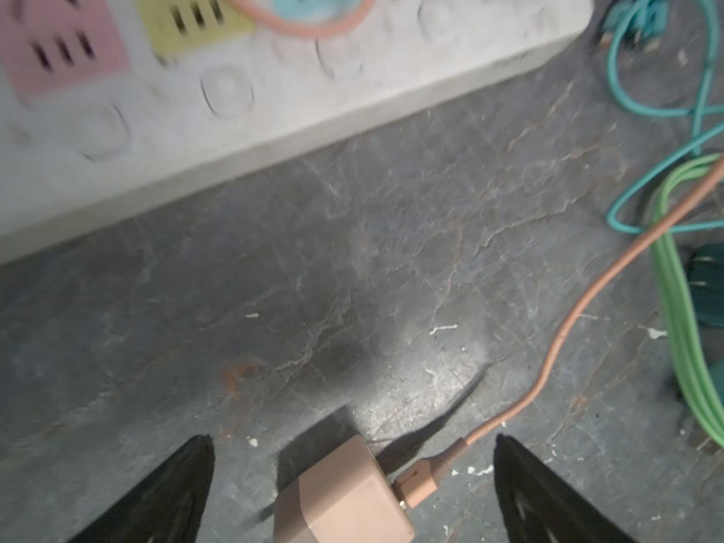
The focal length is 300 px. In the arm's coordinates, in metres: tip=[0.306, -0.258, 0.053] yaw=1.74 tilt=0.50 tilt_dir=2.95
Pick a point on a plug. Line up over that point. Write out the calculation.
Plug: pixel (341, 493)
Going straight down, the gripper lands at: (331, 392)
Gap right in the image ~ 0.001 m
Gap up in the image ~ -0.028 m
Image right, in the arm's axes = (cos(yaw), sin(yaw)) = (cos(1.74), sin(1.74)) = (-0.168, 0.986)
Image up, in the arm's axes = (-sin(yaw), cos(yaw)) = (-0.986, -0.168)
Move = gap right * image right + gap up * image up = 0.001 * (-0.168, 0.986) + (-0.028) * (-0.986, -0.168) = (0.027, 0.006) m
Goal = tip + move = (0.306, -0.258) + (0.027, 0.006) = (0.333, -0.252) m
Length of the move = sqrt(0.027**2 + 0.006**2) = 0.028 m
Lined up before the move (within 0.02 m)? 0.028 >= 0.02, so no
